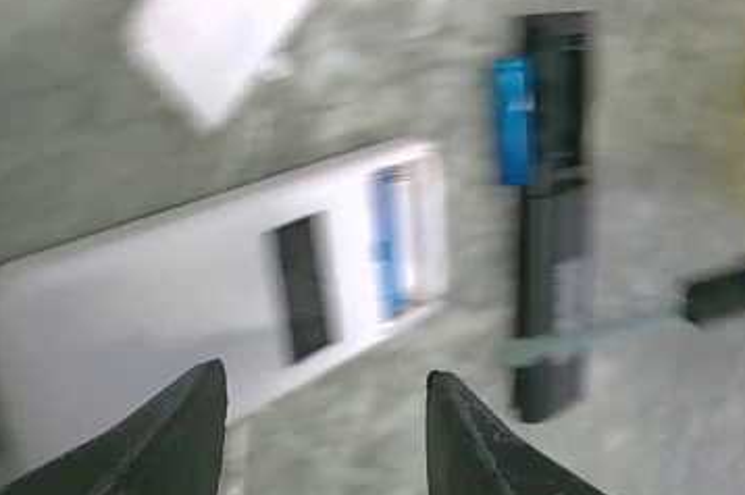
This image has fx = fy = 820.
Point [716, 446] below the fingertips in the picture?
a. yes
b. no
a
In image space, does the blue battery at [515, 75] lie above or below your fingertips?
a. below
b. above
b
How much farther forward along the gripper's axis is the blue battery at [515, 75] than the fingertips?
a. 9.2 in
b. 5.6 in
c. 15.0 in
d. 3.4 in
b
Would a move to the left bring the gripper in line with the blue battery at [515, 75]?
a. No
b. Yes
a
